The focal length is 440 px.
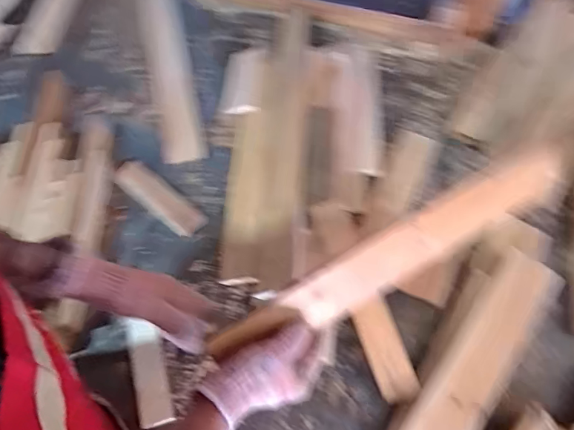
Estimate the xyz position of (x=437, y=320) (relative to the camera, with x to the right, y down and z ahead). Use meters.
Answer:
(0.241, 0.169, 0.707)

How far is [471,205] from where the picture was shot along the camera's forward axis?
1.776 feet

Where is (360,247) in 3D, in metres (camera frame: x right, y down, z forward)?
(0.087, 0.039, 0.527)

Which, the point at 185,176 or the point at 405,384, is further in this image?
the point at 185,176

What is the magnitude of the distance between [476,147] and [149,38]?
0.78 m

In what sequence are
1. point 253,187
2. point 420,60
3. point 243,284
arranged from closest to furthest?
point 243,284, point 253,187, point 420,60

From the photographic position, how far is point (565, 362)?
27.02 inches

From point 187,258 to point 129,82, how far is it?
465mm

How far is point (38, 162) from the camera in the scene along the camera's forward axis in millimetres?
818

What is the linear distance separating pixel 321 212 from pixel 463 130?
37.3 cm

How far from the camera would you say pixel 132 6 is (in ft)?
3.65

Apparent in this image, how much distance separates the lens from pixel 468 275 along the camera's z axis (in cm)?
72.8

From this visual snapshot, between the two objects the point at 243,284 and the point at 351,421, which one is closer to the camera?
the point at 351,421

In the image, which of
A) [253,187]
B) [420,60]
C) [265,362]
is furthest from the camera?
[420,60]

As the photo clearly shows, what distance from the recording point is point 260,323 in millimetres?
505

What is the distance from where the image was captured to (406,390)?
640 mm

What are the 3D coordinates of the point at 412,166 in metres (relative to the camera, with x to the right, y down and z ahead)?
(0.241, -0.093, 0.850)

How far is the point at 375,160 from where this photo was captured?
84.8 cm

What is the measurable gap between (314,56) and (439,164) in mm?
335

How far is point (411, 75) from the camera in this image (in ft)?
3.25

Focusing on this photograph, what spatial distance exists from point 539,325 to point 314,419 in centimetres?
38.5

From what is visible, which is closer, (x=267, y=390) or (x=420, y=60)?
(x=267, y=390)

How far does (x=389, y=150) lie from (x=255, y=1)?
52.1 centimetres
